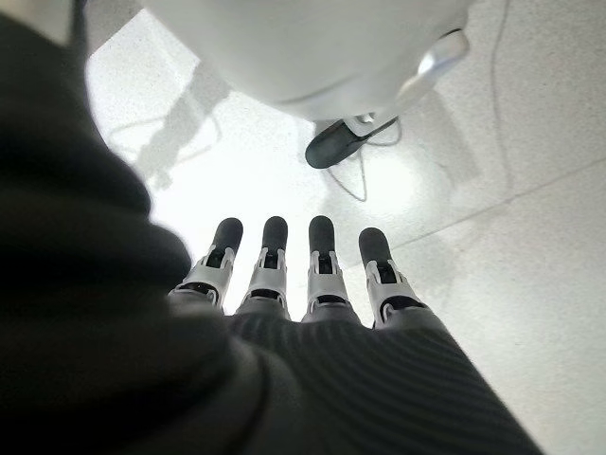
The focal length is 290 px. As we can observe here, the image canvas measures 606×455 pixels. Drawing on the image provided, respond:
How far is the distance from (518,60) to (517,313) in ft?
1.860

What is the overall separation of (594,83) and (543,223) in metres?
0.302

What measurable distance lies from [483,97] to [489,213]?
257mm

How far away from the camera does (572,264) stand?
70.1cm

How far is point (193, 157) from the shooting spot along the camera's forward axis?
0.589 m

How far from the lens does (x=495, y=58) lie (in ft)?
2.087

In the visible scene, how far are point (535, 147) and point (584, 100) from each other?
136 mm

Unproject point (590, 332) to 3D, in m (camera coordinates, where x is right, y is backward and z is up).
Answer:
(0.743, -0.734, -0.292)

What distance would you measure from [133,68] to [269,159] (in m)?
0.320

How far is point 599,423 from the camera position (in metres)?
0.764

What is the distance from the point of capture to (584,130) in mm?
638

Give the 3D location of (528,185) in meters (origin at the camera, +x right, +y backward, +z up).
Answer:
(0.524, -0.648, 0.055)

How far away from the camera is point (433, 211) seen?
0.649 meters

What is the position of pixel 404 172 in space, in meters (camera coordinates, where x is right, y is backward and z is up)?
(0.268, -0.654, 0.085)

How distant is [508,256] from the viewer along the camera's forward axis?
0.703 meters

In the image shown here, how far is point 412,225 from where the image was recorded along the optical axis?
2.138 ft

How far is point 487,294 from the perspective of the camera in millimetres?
715

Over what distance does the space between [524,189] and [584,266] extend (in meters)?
0.255
